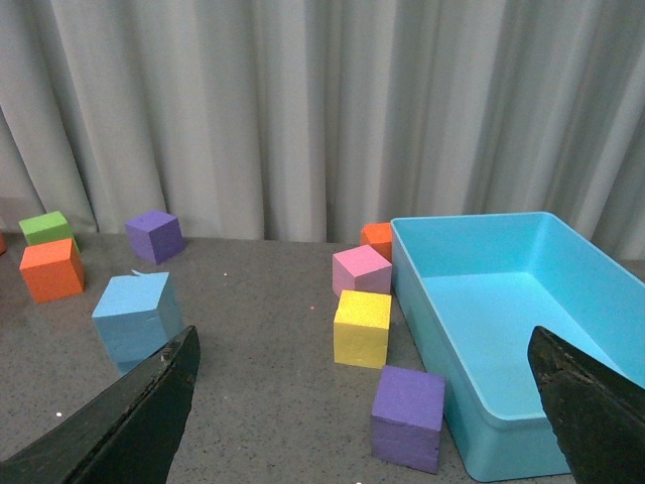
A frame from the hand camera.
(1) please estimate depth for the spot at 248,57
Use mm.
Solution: It's about 579 millimetres away.
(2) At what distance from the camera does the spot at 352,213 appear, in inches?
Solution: It's roughly 28.3 inches from the lens.
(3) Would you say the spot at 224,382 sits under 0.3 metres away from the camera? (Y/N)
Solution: N
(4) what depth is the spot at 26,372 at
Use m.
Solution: Depth: 0.449 metres.
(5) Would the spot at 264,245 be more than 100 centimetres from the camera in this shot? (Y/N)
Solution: N
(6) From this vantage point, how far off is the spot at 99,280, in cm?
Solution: I'd say 60.2 centimetres.
